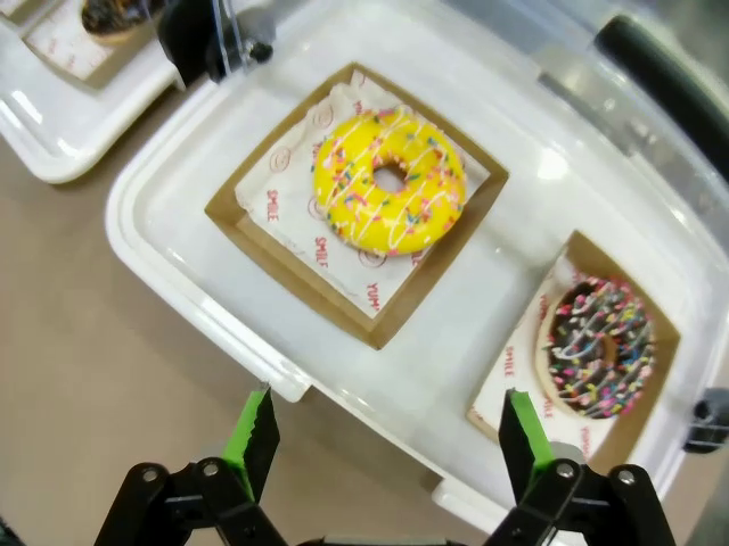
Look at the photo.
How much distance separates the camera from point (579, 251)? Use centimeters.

24.9cm

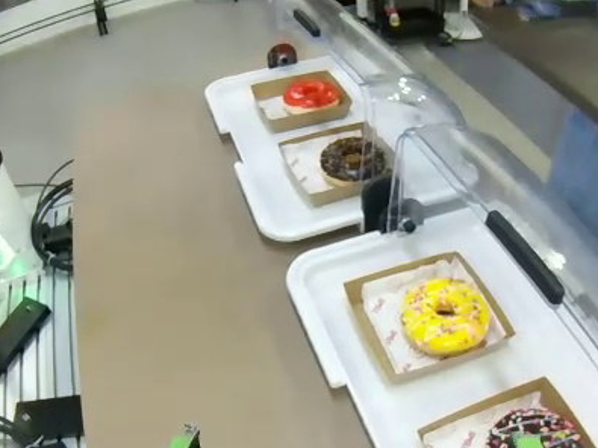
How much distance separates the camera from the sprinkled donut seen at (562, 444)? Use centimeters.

40.9cm

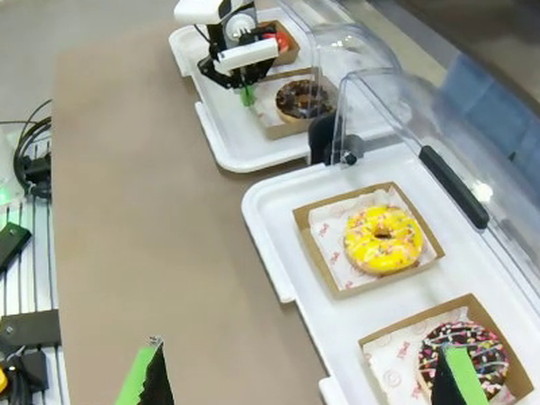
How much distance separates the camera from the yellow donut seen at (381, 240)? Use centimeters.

54.8cm

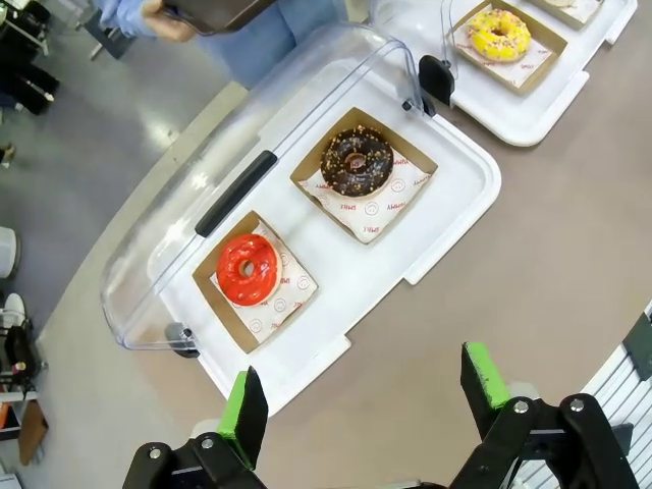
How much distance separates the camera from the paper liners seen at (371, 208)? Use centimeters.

46.3cm

